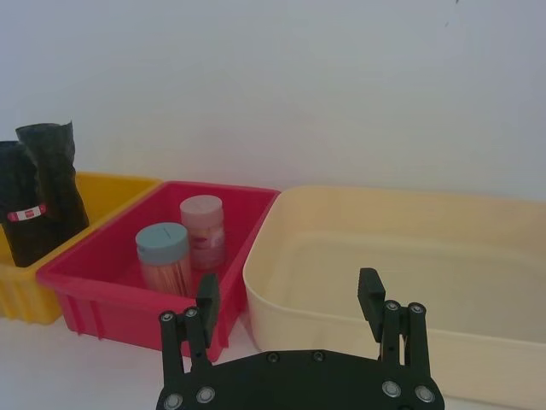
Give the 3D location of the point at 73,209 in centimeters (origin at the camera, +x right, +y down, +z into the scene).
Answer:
(-24.9, 0.5, 42.3)

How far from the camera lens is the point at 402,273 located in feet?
1.241

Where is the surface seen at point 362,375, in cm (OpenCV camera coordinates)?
(2.8, 5.2, 10.1)

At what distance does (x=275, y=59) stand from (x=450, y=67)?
198 mm

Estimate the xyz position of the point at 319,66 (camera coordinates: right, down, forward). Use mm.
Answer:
(59, -167, 402)

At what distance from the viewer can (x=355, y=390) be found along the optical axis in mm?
97

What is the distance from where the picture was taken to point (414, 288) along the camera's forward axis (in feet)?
1.175

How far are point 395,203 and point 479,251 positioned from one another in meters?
0.113

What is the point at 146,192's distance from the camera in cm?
42.9

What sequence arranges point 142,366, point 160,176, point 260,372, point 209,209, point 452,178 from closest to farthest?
point 260,372
point 142,366
point 209,209
point 452,178
point 160,176

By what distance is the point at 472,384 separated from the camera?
228 mm

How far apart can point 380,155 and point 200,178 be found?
0.883 ft

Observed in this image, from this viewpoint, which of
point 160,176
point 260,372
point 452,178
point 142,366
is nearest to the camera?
point 260,372

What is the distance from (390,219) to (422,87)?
0.514ft

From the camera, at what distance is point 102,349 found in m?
0.291

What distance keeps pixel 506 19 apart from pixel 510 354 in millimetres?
315

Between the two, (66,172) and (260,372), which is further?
(66,172)

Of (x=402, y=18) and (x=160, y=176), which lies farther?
(x=160, y=176)

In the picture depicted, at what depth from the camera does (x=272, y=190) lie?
1.393 feet

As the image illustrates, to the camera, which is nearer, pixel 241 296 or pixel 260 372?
pixel 260 372

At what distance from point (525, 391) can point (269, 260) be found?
22.5cm

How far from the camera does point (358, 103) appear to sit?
410mm

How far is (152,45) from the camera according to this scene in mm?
447
